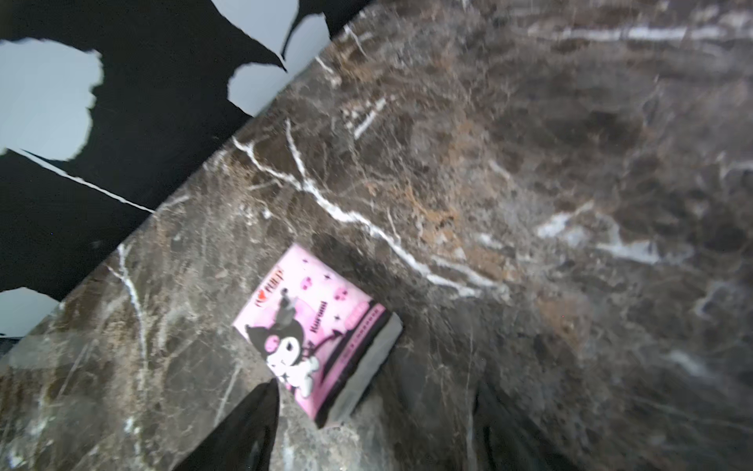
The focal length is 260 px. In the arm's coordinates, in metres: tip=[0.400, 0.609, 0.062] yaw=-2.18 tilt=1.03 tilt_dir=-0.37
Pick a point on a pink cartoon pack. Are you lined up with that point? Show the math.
Pink cartoon pack: at (322, 334)
Where the gripper would land if lowered vertically: (401, 395)
Offset right in the image ≈ -0.028 m
Offset up in the image ≈ 0.022 m
Image right, in the arm's axes = (cos(yaw), sin(yaw)) = (cos(-2.18), sin(-2.18)) = (-0.572, -0.820)
Image up, in the arm's axes = (-sin(yaw), cos(yaw)) = (0.820, -0.572)
Move = offset right × image right + offset up × image up = -0.028 × (-0.572, -0.820) + 0.022 × (0.820, -0.572) = (0.034, 0.010) m
New position = tip + move = (0.400, 0.609) + (0.034, 0.010) = (0.434, 0.619) m
Distance to move = √(0.034² + 0.010²) = 0.035 m
Lined up (within 0.02 m)? 0.035 ≥ 0.02, so no
